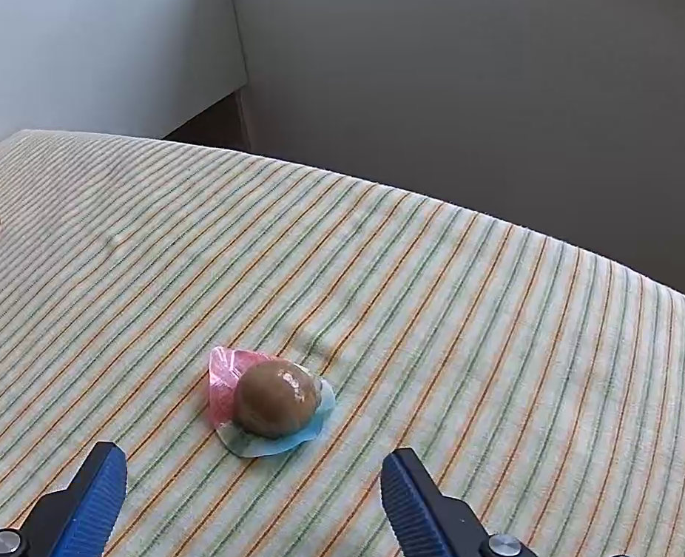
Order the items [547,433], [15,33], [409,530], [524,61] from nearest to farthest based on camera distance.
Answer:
1. [409,530]
2. [547,433]
3. [15,33]
4. [524,61]

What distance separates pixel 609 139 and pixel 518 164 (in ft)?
0.477

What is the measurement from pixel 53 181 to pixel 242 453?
260 mm

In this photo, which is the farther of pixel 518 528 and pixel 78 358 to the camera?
pixel 78 358

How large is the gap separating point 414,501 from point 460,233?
0.488 feet

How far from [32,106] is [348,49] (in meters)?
0.433

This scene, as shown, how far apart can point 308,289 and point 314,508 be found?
9.3cm

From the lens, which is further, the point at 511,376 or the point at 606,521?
the point at 511,376

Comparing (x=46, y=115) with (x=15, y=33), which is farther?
(x=46, y=115)

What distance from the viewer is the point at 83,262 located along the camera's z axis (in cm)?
21.0

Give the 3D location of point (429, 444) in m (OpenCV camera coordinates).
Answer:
(0.030, 0.053, 0.142)

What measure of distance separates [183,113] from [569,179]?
0.566 metres

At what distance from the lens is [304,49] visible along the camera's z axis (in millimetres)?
646

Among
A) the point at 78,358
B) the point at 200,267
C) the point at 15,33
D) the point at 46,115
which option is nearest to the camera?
the point at 78,358

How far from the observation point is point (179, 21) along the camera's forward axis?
551 mm

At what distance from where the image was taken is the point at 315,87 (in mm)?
682

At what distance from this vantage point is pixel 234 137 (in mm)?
799

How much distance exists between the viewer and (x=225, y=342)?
0.173 meters

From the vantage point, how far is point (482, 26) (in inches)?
20.03

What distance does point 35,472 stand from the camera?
0.419 ft

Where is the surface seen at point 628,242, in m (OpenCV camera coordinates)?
(0.432, -0.067, 0.584)

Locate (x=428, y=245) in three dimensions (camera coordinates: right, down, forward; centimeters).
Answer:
(4.0, -1.6, 21.0)

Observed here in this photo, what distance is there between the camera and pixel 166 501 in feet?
0.411
